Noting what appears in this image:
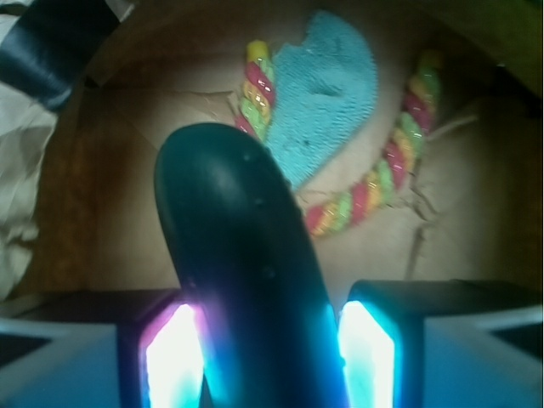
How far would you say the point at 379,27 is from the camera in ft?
0.464

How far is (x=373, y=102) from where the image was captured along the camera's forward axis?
15.3cm

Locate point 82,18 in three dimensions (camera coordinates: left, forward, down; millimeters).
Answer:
(51, 75, -56)

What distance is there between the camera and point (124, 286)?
0.572 ft

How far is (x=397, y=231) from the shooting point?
0.542 feet

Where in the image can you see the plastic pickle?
(238, 254)

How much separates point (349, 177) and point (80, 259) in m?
0.173

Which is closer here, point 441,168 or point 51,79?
point 51,79

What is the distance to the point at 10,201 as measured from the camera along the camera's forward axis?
0.079 metres

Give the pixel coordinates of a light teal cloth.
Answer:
(327, 93)

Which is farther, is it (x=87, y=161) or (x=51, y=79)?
(x=87, y=161)

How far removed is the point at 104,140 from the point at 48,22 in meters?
0.106

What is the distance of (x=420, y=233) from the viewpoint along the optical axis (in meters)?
0.164

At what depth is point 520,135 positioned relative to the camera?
0.475 feet

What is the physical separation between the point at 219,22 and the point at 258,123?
58 mm

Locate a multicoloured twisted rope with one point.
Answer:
(374, 184)

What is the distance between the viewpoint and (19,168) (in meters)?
0.080

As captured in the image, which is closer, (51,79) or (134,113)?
(51,79)

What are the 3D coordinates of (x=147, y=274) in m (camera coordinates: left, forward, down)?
(0.069, 0.173, 0.042)

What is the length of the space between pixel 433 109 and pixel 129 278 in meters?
0.209
